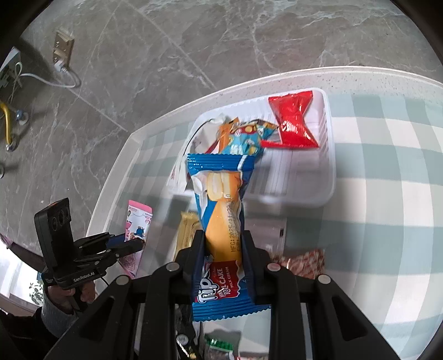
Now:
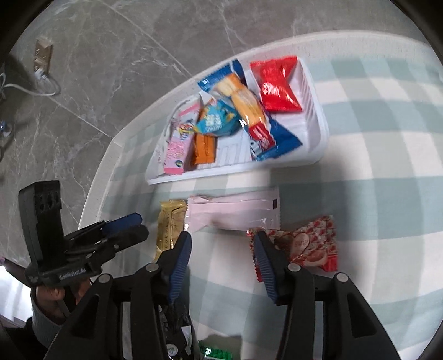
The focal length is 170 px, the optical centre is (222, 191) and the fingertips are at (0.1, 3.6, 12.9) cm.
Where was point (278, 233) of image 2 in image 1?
[281, 258]
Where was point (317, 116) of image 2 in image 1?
[329, 158]
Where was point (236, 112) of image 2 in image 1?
[257, 145]
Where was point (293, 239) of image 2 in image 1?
[291, 264]
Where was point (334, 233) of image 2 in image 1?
[323, 263]
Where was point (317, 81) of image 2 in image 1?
[335, 117]
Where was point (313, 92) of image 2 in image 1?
[329, 130]
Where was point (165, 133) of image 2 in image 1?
[186, 147]
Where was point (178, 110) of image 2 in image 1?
[201, 128]
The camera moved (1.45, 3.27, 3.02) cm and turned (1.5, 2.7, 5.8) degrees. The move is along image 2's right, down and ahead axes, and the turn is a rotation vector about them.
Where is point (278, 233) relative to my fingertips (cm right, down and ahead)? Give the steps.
Same point in image 1: (281, 258)
Lens distortion: too large to triangulate
Depth ~ 12.2 cm
Right of the camera ~ 4.3 cm
Down from the camera ~ 3.2 cm
Offset = (right, down, depth) - fingertips = (4.3, 3.2, 12.2) - (0.1, 3.6, 12.9) = (4.2, -0.4, -0.7) cm
Is that point where the fingertips would close? maybe
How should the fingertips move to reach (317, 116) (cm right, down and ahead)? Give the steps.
Same point in image 1: (329, 158)
Lens distortion: too large to triangulate
Depth ~ 12.6 cm
Right of the camera ~ 8.7 cm
Down from the camera ~ -6.8 cm
Offset = (right, down, depth) - fingertips = (8.7, -6.8, 12.6) - (0.1, 3.6, 12.9) = (8.6, -10.4, -0.3) cm
Is that point where the fingertips would close? no
